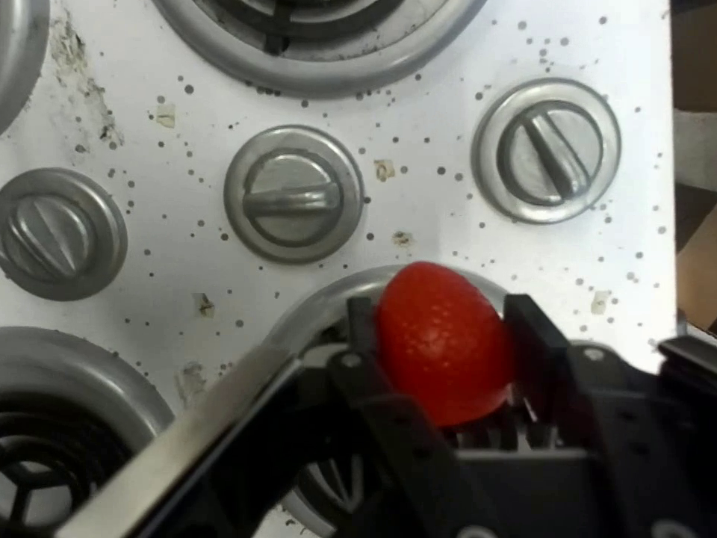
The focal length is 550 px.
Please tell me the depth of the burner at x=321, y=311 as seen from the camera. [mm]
228 mm
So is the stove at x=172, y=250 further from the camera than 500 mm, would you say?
no
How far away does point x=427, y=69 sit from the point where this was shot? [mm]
211 mm
